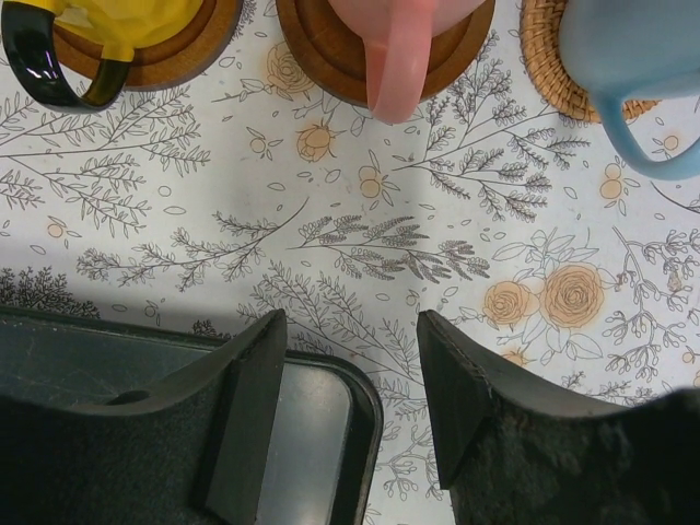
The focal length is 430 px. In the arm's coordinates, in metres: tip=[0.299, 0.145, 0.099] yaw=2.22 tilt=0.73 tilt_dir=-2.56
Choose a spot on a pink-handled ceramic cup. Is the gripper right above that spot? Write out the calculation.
Pink-handled ceramic cup: pixel (397, 30)
Going straight down, the gripper lands at: (343, 276)
Offset right in the image ≈ 0.014 m
Offset up in the image ≈ 0.093 m
Image right, in the arm's axes = (cos(yaw), sin(yaw)) = (cos(2.22), sin(2.22)) = (-0.605, 0.797)
Image up, in the arm's axes = (-sin(yaw), cos(yaw)) = (-0.797, -0.605)
Move = offset right × image right + offset up × image up = 0.014 × (-0.605, 0.797) + 0.093 × (-0.797, -0.605) = (-0.083, -0.045) m
Goal = tip + move = (0.299, 0.145) + (-0.083, -0.045) = (0.216, 0.100) m
Distance to move = √((-0.083)² + (-0.045)²) = 0.094 m
Lined up (within 0.02 m)? 0.094 ≥ 0.02, so no
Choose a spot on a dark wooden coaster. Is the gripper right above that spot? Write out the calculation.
Dark wooden coaster: pixel (329, 51)
Going straight down, the gripper lands at: (343, 276)
Offset right in the image ≈ -0.007 m
Offset up in the image ≈ 0.115 m
Image right, in the arm's axes = (cos(yaw), sin(yaw)) = (cos(2.22), sin(2.22)) = (-0.605, 0.797)
Image up, in the arm's axes = (-sin(yaw), cos(yaw)) = (-0.797, -0.605)
Move = offset right × image right + offset up × image up = -0.007 × (-0.605, 0.797) + 0.115 × (-0.797, -0.605) = (-0.087, -0.075) m
Goal = tip + move = (0.299, 0.145) + (-0.087, -0.075) = (0.212, 0.070) m
Distance to move = √((-0.087)² + (-0.075)²) = 0.115 m
Lined up (within 0.02 m)? 0.115 ≥ 0.02, so no
